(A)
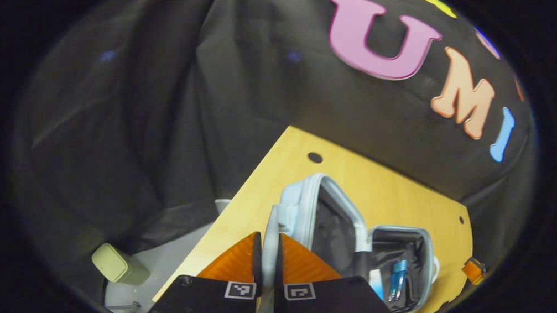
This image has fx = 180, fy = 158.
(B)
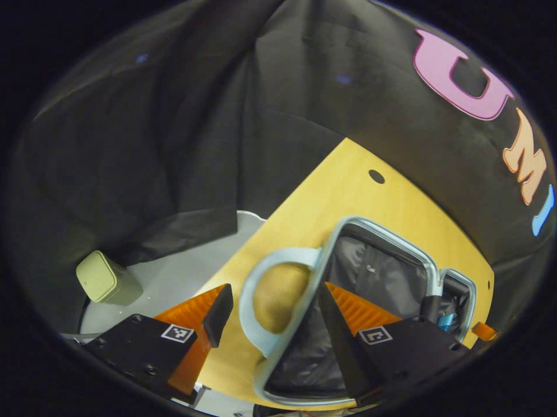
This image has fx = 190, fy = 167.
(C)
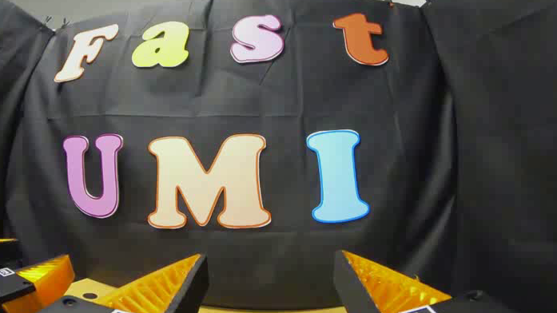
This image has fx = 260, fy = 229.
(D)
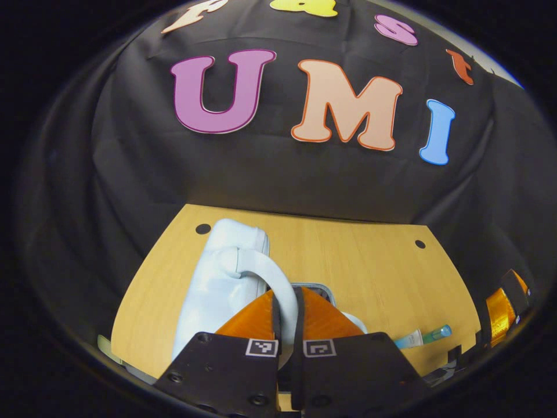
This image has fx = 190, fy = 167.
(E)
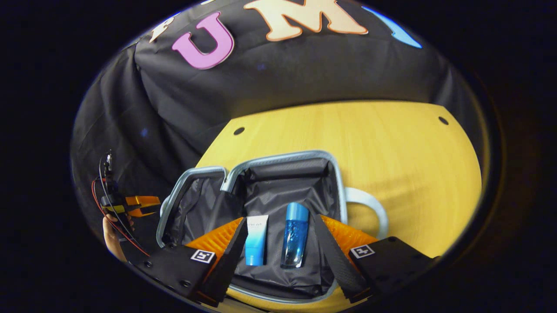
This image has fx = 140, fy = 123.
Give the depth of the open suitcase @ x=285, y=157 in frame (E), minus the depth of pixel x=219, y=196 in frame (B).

-52.9cm.

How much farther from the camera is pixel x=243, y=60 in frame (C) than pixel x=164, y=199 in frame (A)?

13.8cm.

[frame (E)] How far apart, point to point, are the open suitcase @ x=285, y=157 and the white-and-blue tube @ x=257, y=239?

18.8cm.

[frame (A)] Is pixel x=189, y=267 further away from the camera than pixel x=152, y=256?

No.

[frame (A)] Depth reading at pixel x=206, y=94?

62.8cm.

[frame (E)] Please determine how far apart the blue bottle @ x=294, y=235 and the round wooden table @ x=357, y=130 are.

35.7cm.

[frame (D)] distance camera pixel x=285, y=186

61.3cm.

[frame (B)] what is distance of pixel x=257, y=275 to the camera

18.1cm.

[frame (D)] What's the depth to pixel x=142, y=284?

39.9cm.

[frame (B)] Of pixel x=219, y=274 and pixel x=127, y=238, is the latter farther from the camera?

Yes.

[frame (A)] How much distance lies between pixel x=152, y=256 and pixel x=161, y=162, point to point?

68.5cm.

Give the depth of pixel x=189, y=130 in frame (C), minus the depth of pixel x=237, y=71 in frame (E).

34.2cm.

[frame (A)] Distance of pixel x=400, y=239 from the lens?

33.0cm.

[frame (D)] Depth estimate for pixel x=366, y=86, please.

37.1cm.

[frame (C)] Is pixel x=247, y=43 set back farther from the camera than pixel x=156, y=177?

Yes.

